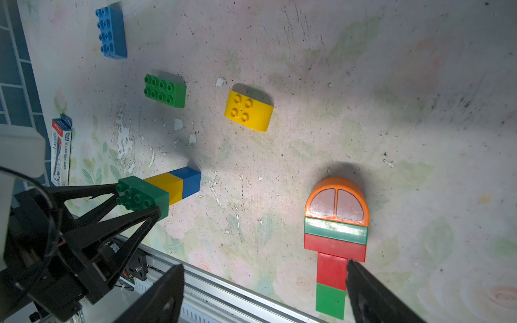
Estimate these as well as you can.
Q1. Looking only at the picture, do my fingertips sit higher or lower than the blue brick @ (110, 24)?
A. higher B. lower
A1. B. lower

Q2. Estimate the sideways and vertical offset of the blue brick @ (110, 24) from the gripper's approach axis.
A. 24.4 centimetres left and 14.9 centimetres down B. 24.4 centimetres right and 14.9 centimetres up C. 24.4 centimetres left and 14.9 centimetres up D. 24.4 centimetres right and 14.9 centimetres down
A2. C. 24.4 centimetres left and 14.9 centimetres up

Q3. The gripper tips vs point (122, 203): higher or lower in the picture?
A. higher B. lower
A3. B. lower

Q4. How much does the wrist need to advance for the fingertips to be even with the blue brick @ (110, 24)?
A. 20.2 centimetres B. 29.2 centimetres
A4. B. 29.2 centimetres

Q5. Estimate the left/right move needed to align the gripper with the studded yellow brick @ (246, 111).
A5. 1.9 centimetres left.

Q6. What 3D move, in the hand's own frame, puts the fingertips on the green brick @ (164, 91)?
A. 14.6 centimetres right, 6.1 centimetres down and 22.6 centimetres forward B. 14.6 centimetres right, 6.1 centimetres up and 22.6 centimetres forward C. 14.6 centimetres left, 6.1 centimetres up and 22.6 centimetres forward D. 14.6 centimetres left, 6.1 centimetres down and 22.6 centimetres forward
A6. C. 14.6 centimetres left, 6.1 centimetres up and 22.6 centimetres forward

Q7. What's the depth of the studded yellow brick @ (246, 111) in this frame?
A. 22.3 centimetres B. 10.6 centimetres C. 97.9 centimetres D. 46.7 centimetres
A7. A. 22.3 centimetres

